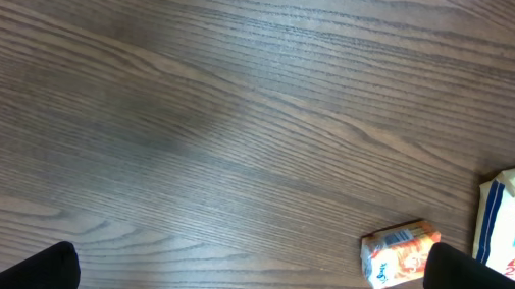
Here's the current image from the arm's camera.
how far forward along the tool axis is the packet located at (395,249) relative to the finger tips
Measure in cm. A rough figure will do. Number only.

17

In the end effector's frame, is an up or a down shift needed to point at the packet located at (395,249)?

down

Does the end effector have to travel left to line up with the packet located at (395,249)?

Nope

